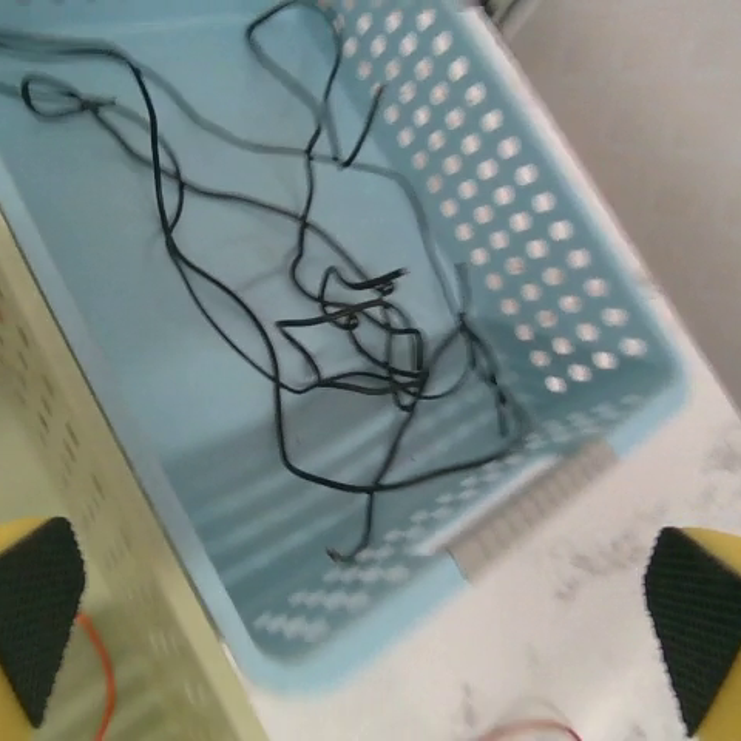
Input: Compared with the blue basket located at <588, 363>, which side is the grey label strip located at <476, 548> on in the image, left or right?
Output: Left.
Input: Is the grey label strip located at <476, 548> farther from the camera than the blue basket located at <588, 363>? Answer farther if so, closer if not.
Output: Closer.
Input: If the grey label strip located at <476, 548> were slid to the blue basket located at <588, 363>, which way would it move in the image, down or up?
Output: Up.
